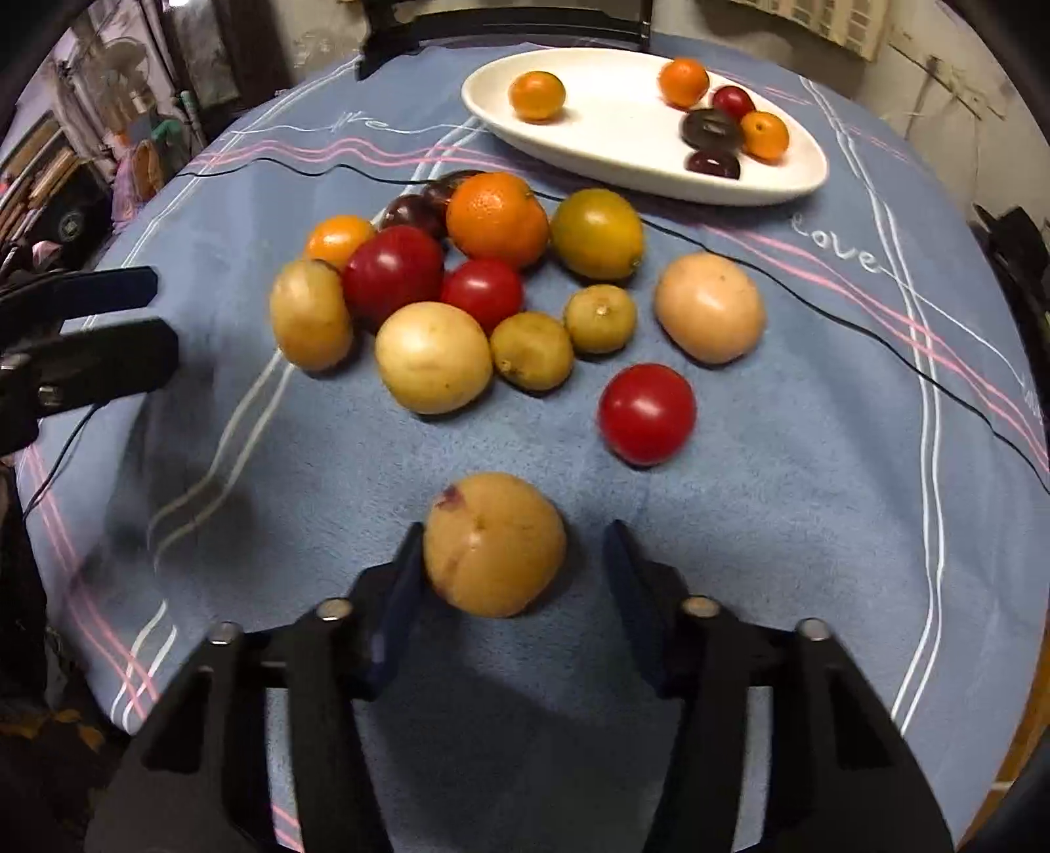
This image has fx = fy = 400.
The 3D distance between the blue cloth at pixel 829,487 and the tan fruit at pixel 493,537 comes to 12.5 cm.
Measured across, the tan fruit at pixel 493,537 comes to 3.9 cm.
The distance from the camera to the blue cloth comes out to 11.8 cm.
Relative to the camera, the small dark fruit at pixel 720,164 sits at a depth of 15.7 cm.
